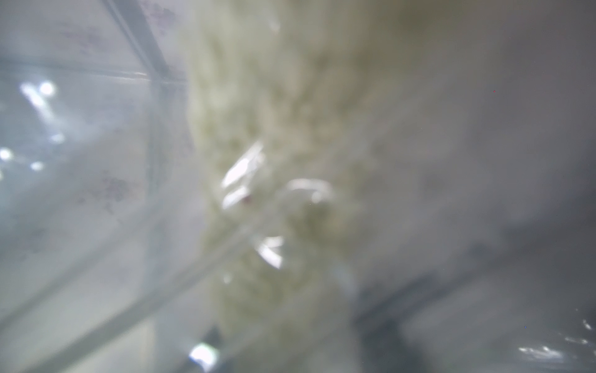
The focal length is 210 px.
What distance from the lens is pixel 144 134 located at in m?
0.643

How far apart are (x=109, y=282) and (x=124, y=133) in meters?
0.402

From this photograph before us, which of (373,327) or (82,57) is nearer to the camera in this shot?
(373,327)

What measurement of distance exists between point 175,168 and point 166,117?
155 millimetres

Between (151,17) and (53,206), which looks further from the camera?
(53,206)

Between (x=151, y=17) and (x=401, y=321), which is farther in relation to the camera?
(x=151, y=17)

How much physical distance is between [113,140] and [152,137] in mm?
113

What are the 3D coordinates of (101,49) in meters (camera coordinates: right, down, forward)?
(-0.529, -0.339, 0.557)

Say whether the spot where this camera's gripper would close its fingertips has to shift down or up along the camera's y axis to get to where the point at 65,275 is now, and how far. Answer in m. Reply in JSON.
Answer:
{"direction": "down", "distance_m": 0.174}

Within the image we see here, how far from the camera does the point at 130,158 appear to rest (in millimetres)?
627

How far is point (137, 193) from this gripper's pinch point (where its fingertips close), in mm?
717

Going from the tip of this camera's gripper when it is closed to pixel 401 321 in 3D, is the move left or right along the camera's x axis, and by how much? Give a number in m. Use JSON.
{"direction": "right", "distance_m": 0.038}

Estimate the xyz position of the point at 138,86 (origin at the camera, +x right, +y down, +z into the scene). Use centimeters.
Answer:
(-50.4, -28.6, 65.0)

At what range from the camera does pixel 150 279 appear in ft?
1.944

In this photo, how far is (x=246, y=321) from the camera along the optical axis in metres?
0.089

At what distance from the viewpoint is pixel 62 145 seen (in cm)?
58.7

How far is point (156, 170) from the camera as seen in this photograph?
2.051 feet

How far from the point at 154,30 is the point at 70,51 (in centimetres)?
25.3

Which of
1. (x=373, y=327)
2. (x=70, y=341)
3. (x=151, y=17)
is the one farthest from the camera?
(x=70, y=341)

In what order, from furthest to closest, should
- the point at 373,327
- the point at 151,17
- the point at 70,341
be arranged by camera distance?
the point at 70,341 > the point at 151,17 > the point at 373,327

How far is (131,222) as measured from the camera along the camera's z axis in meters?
0.610

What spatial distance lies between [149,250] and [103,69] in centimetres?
51.3

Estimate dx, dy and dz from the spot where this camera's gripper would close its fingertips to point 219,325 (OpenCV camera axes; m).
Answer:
(-0.038, 0.011, 0.003)

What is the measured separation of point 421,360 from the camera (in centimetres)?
7.2

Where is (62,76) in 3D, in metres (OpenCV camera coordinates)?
(-0.682, -0.290, 0.600)

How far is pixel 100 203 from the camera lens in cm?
59.6

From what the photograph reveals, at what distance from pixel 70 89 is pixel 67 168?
215mm
